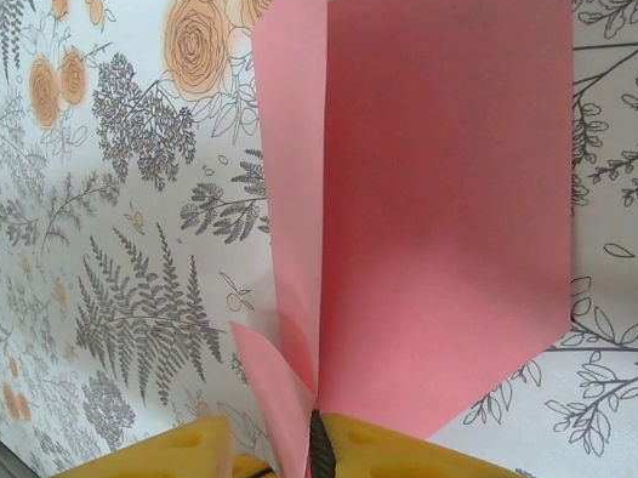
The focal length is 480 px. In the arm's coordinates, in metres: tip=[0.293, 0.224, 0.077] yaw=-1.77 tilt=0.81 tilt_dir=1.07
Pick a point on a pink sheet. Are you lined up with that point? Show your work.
Pink sheet: pixel (446, 175)
Going straight down, the gripper lands at: (427, 340)
Error right in the image ~ 0.004 m
Error up in the image ~ 0.048 m
Image right, in the arm's axes = (cos(yaw), sin(yaw)) = (cos(-1.77), sin(-1.77)) = (-0.198, -0.980)
Image up, in the arm's axes = (-sin(yaw), cos(yaw)) = (0.980, -0.198)
Move = error right * image right + error up * image up = 0.004 * (-0.198, -0.980) + 0.048 * (0.980, -0.198) = (0.046, -0.013) m
New position = tip + move = (0.293, 0.224) + (0.046, -0.013) = (0.339, 0.211) m
Length of the move = sqrt(0.046**2 + (-0.013)**2) = 0.048 m
Lined up (within 0.02 m)? 0.048 >= 0.02, so no
